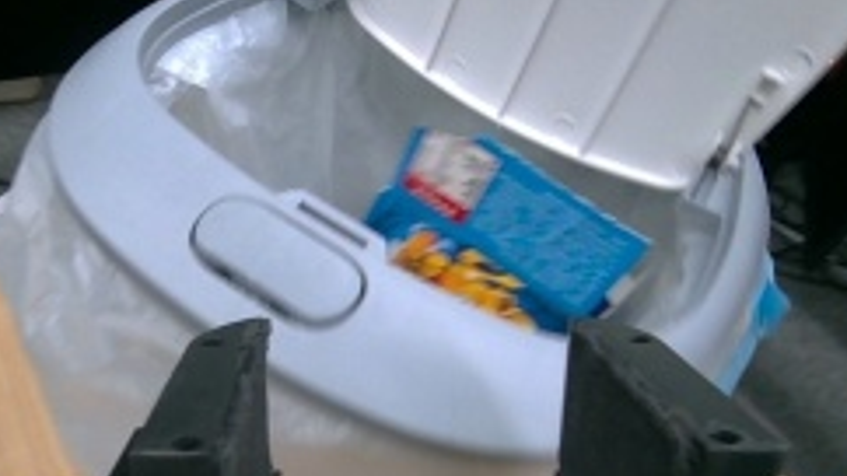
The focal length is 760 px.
Lengthwise, the latch button comes in at around four centimetres.
